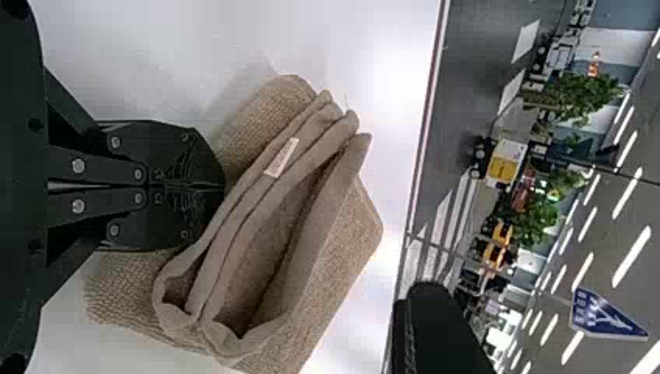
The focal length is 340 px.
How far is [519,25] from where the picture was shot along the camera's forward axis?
14.413 ft

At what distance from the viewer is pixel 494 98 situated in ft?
15.094

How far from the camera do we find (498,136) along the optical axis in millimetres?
5857

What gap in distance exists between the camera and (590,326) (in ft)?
8.376

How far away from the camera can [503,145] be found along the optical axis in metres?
5.236

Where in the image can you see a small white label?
[280, 158]
